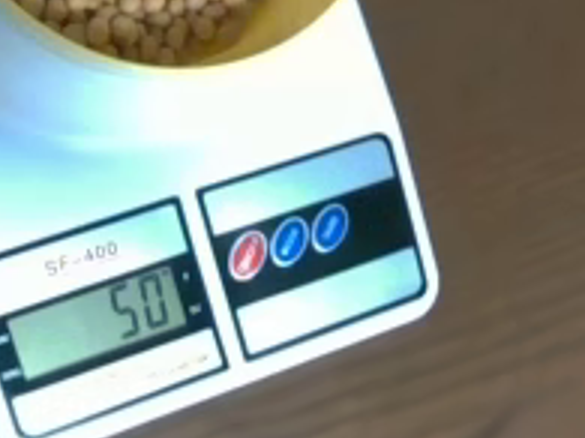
<question>How far away does the spot at (355, 340) sit from the point where this was shot in cm?</question>
<answer>31.6 centimetres.</answer>
<question>hey which is further back, the spot at (148, 253) or the spot at (394, 403)</question>
<answer>The spot at (394, 403).</answer>
<question>Could you figure out which of the spot at (424, 352) and the spot at (85, 253) is farther away?</question>
<answer>The spot at (424, 352).</answer>
<question>Is the spot at (424, 223) more distant from the camera than 50 centimetres? Write 1 for yes and 0 for no.</question>
<answer>0</answer>
<question>Find out if the spot at (253, 178) is farther than 20 centimetres from the camera
Write 1 for yes and 0 for no.</question>
<answer>1</answer>
